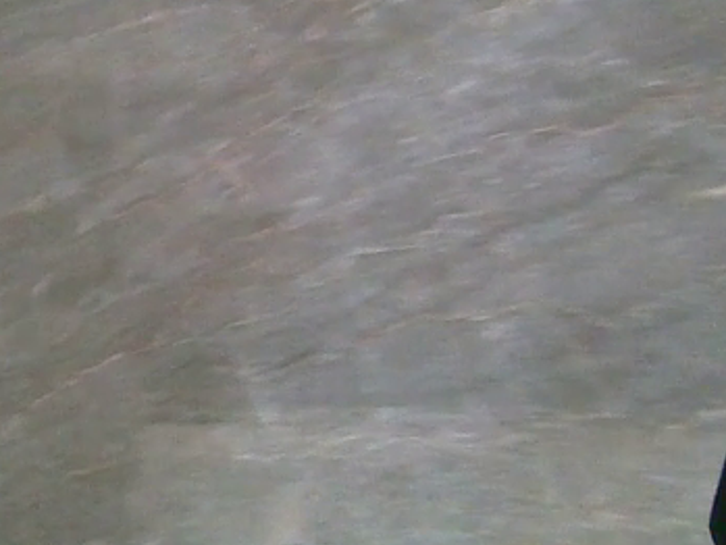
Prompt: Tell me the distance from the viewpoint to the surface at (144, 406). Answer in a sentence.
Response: The surface at (144, 406) sits 21.2 cm from the camera.

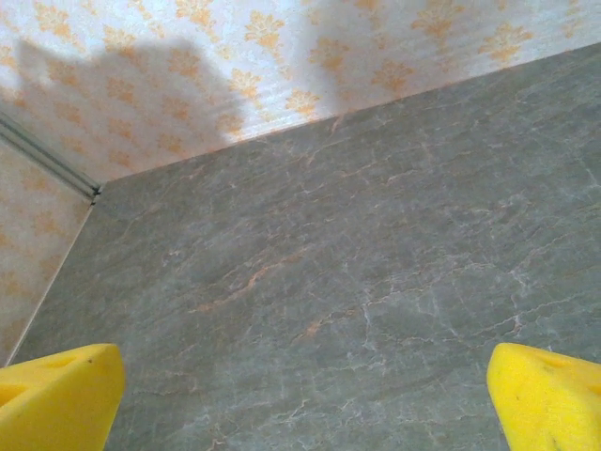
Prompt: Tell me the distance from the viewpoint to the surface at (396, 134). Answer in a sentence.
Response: The surface at (396, 134) sits 50.3 cm from the camera.

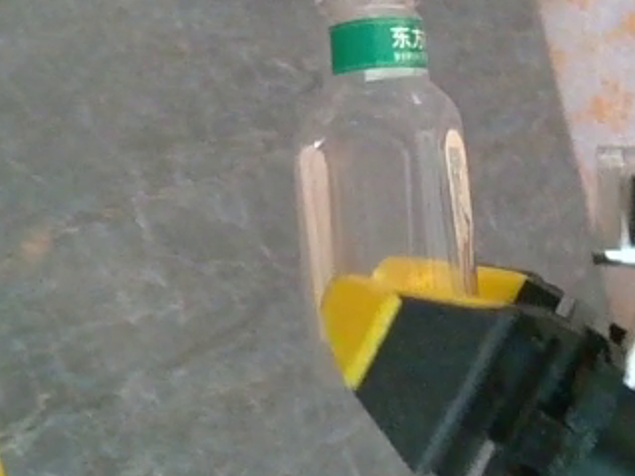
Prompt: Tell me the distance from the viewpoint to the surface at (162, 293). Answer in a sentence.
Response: The surface at (162, 293) sits 43.6 cm from the camera.

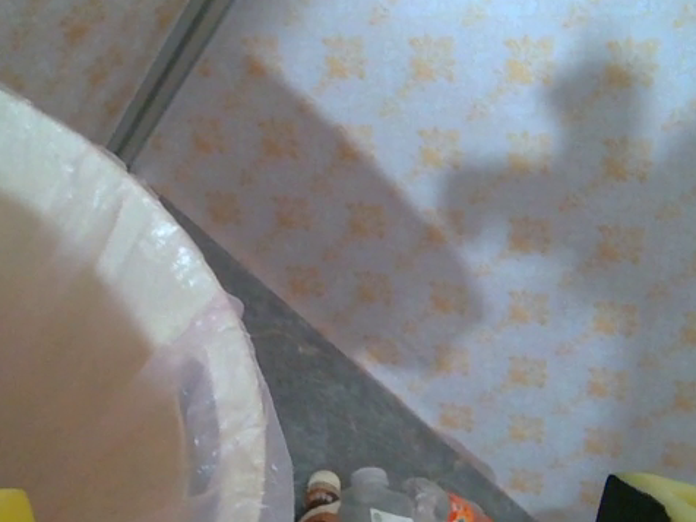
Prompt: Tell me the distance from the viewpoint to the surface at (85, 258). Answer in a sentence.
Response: The surface at (85, 258) sits 27.0 cm from the camera.

